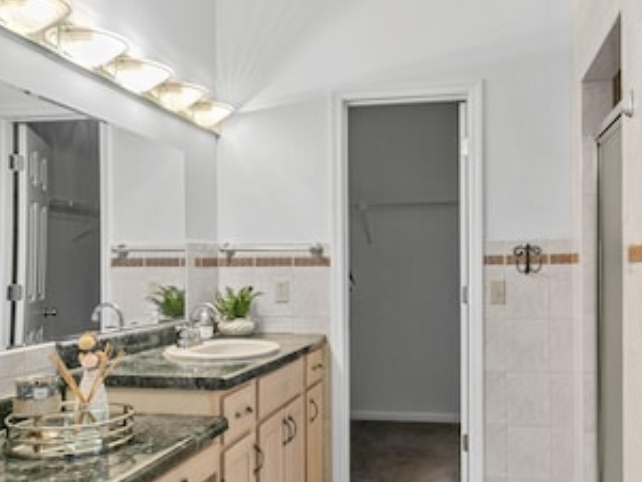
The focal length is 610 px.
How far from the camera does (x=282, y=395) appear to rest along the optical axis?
2.43 metres

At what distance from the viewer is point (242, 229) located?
3.20 metres

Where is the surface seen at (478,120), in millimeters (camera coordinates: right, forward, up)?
(762, 2866, 572)

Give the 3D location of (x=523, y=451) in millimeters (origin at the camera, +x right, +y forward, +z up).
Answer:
(958, 2751, -988)

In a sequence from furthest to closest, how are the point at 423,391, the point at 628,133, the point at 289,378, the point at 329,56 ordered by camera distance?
the point at 423,391 → the point at 329,56 → the point at 289,378 → the point at 628,133

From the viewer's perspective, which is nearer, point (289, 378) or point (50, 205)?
point (50, 205)

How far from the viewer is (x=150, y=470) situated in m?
1.38

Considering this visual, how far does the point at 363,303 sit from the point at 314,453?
2.08m

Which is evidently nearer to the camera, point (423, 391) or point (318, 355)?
point (318, 355)

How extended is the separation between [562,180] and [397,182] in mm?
1996

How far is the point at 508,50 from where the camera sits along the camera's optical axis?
113 inches

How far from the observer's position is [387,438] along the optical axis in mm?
4175

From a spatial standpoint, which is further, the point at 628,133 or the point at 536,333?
the point at 536,333

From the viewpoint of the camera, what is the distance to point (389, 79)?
3015 millimetres

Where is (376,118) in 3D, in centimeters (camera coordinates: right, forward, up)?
(45, 472, 94)

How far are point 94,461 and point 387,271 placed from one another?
11.4 ft

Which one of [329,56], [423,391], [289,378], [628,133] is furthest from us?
[423,391]

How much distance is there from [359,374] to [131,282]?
106 inches

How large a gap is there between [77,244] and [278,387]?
0.89 m

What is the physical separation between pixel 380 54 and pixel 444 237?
1.92 metres

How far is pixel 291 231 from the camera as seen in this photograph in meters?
3.11

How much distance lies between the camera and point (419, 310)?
15.3ft

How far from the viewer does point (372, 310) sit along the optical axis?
4.75 meters
